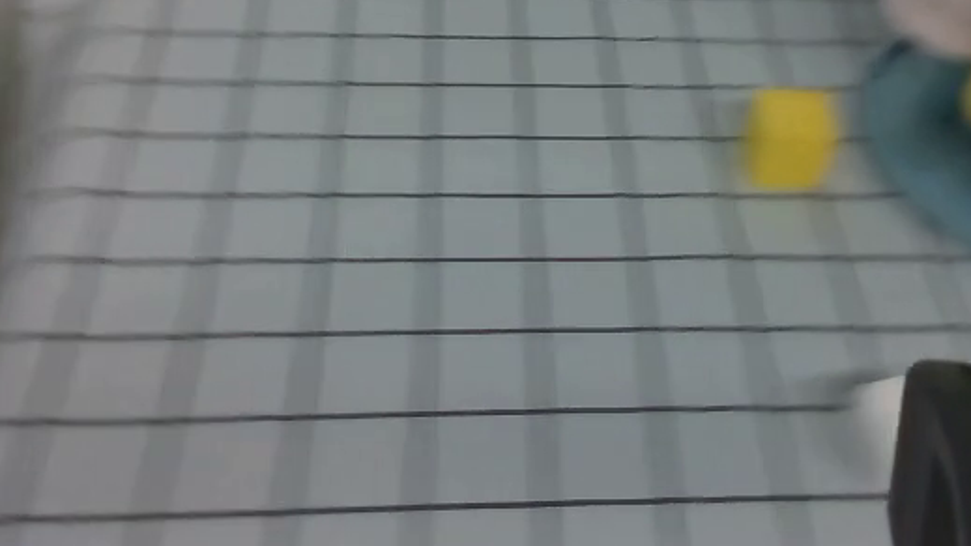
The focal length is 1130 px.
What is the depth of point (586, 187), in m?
0.612
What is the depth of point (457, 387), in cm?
50.7
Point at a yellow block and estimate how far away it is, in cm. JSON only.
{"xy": [792, 122], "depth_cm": 61.2}
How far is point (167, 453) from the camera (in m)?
0.465
